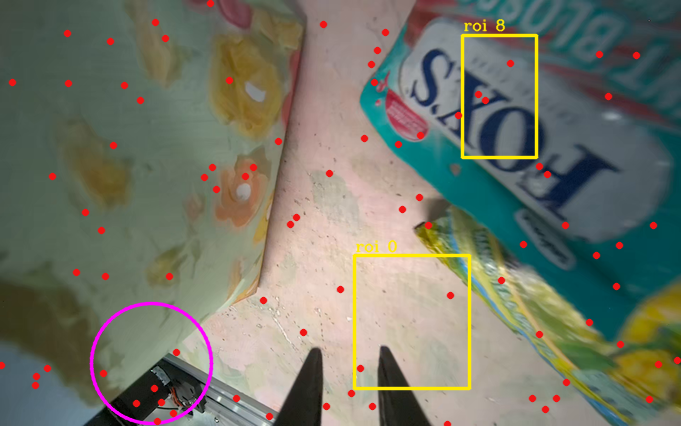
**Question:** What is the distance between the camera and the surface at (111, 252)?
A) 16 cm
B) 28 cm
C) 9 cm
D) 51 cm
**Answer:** C

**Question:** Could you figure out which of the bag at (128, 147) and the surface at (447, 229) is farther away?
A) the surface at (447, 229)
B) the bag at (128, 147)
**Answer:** A

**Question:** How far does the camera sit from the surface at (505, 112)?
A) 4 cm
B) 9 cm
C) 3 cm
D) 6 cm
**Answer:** B

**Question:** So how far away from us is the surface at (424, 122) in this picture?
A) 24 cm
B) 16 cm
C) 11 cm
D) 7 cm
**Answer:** C

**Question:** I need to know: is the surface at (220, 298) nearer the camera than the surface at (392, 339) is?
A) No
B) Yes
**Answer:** B

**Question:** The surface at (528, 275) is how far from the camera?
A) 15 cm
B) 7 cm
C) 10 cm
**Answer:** C

